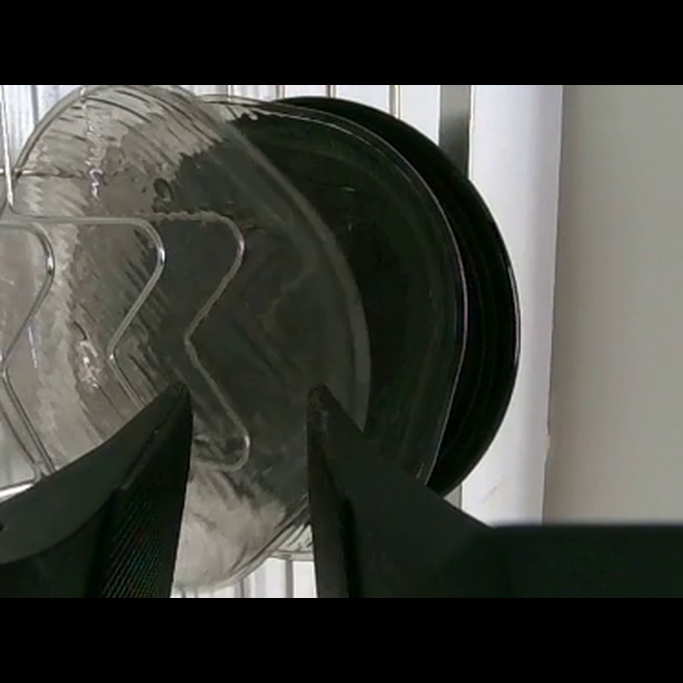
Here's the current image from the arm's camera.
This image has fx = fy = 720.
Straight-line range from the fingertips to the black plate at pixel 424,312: 0.071 metres.
